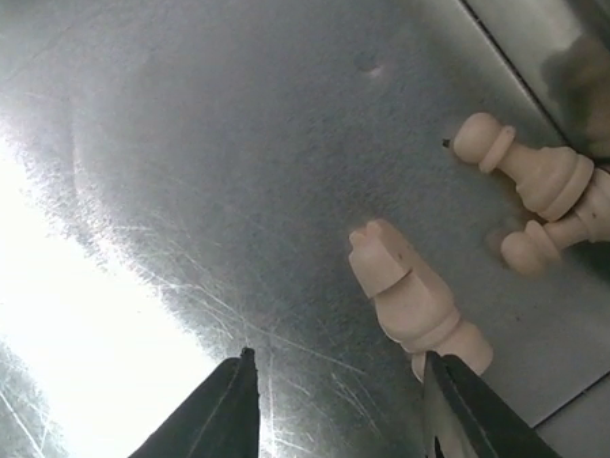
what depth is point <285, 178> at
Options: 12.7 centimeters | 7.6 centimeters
12.7 centimeters
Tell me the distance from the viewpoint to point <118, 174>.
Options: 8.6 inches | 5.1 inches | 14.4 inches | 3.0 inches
5.1 inches
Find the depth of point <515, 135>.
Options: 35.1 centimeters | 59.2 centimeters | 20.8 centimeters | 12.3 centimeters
12.3 centimeters
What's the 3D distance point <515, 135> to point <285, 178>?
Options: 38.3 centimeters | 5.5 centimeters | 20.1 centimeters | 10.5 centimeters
5.5 centimeters
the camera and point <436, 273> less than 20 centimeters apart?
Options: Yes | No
Yes
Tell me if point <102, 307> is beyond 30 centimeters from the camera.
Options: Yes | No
No
